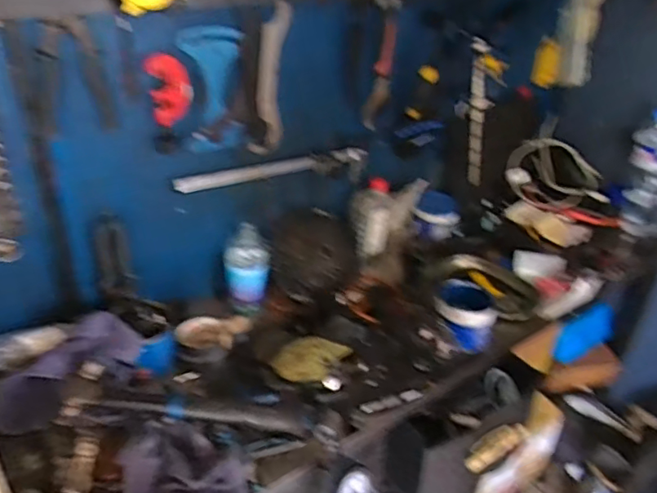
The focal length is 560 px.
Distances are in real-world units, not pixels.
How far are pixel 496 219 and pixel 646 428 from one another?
773mm

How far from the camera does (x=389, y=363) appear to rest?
97.1cm

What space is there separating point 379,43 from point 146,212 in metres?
0.53

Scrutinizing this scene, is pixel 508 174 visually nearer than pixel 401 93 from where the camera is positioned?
No

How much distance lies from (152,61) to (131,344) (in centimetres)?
41.4

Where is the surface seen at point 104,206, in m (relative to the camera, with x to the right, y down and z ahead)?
(-0.342, -0.061, 0.872)

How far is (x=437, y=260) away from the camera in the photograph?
119.7 cm

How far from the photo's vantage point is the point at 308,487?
810mm

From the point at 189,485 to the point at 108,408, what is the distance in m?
0.16

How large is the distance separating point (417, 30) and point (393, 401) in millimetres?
675

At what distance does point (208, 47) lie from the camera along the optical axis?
854 millimetres

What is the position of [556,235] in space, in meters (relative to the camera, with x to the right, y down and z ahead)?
(0.537, -0.026, 1.305)

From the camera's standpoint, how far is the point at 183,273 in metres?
1.02

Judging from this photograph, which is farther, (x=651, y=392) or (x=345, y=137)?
(x=651, y=392)

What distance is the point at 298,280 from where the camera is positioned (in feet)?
3.52

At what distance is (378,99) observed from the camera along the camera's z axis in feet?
3.66

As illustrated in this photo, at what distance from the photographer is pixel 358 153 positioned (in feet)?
3.73

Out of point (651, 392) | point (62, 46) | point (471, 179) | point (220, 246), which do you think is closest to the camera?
point (62, 46)

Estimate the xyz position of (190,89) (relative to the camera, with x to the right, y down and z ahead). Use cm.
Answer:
(-21.0, -24.0, 85.8)

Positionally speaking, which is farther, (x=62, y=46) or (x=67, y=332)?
(x=67, y=332)

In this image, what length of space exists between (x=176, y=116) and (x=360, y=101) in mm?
392

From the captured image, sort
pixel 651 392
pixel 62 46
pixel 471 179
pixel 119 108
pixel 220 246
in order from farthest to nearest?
pixel 651 392, pixel 471 179, pixel 220 246, pixel 119 108, pixel 62 46

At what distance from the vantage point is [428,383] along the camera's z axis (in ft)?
3.02
